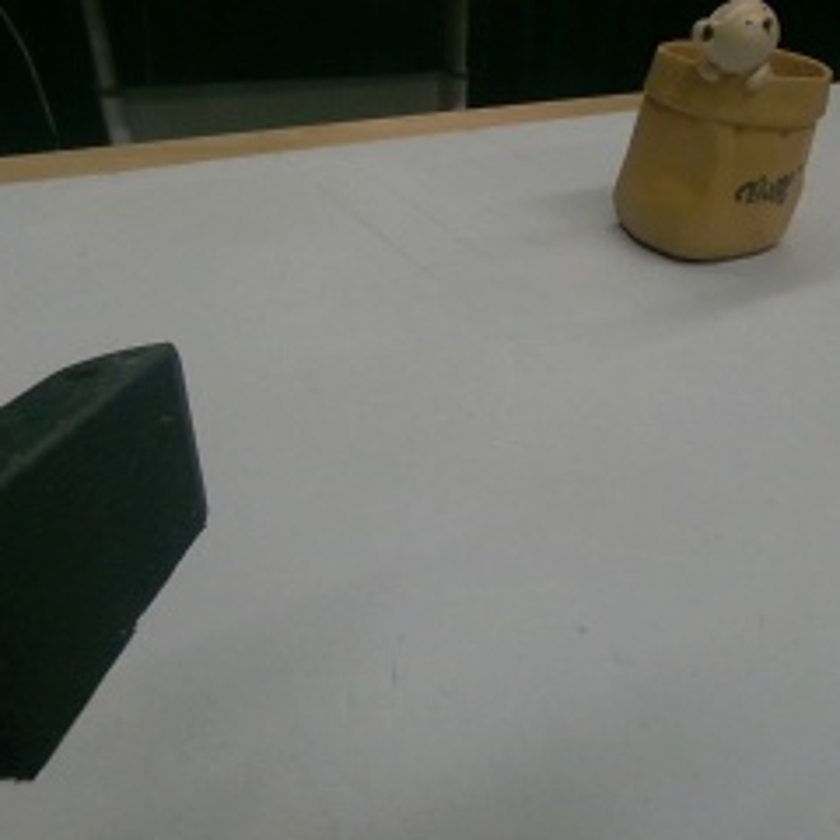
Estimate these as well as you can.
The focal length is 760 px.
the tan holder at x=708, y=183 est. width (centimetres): 7.7
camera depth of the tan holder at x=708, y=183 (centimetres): 31.6
